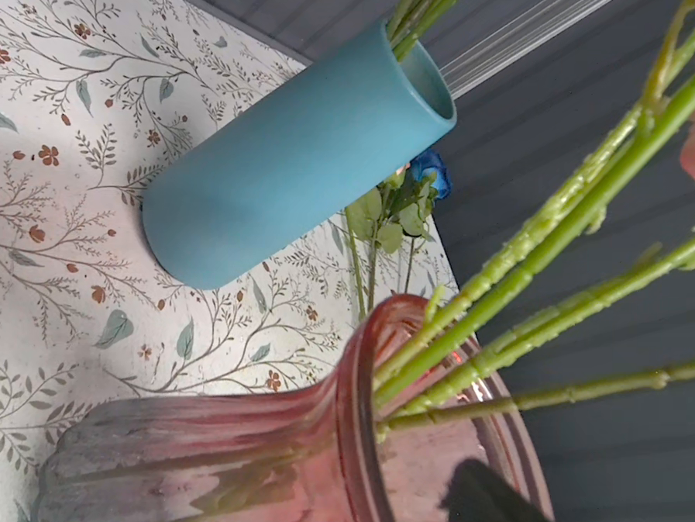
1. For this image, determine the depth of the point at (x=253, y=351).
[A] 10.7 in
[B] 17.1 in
[B] 17.1 in
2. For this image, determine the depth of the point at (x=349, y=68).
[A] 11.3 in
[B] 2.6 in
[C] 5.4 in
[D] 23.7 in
[A] 11.3 in
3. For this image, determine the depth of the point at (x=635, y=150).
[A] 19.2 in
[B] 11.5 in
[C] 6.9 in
[C] 6.9 in
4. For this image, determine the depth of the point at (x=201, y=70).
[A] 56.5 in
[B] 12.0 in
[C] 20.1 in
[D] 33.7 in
[C] 20.1 in
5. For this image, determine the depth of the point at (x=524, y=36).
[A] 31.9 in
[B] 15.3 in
[A] 31.9 in
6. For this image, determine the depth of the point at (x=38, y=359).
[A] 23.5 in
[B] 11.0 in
[B] 11.0 in
